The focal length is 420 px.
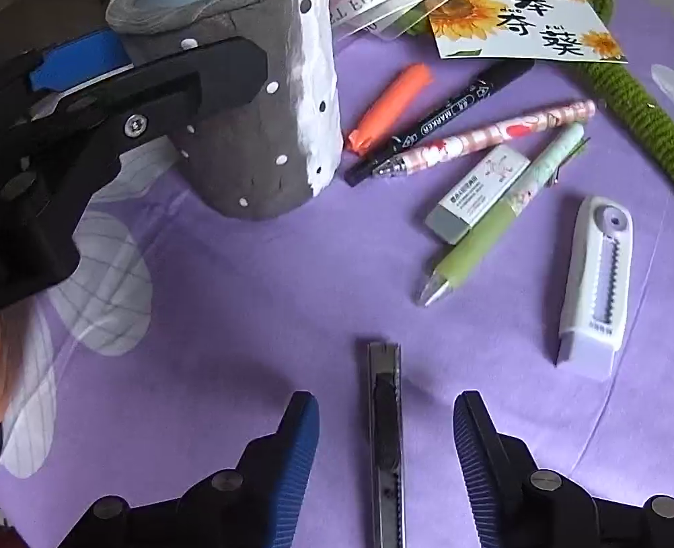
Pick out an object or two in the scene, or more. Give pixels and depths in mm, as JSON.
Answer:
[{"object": "white cutter", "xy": [597, 275], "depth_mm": 132}, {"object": "orange highlighter", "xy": [389, 106], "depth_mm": 182}, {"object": "pink patterned pen", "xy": [493, 137], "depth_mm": 172}, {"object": "card", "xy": [527, 19], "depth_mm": 183}, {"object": "green stem", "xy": [658, 130], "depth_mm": 157}, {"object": "eraser", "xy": [476, 194], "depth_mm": 155}]

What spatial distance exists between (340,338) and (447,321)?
0.04m

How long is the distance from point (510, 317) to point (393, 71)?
0.471 ft

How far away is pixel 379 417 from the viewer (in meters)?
0.13

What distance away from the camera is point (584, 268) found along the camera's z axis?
134 millimetres

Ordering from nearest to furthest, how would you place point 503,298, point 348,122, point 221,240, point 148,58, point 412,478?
1. point 148,58
2. point 412,478
3. point 503,298
4. point 221,240
5. point 348,122

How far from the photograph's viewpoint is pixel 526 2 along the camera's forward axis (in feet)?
0.61

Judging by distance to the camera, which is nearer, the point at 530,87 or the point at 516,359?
the point at 516,359

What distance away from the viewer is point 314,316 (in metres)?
0.15

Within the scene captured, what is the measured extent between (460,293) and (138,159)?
17.0 cm

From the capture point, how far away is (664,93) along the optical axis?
0.19 metres

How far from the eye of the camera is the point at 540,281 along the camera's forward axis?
14.8 centimetres

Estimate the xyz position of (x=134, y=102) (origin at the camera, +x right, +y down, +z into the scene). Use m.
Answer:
(-0.045, -0.038, 0.078)

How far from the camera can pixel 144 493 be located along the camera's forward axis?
5.04 inches

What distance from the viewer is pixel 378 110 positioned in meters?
0.18

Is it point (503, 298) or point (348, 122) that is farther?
point (348, 122)

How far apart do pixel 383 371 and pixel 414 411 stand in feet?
0.06

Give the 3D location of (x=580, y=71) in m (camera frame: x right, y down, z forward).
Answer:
(0.134, -0.119, 0.187)
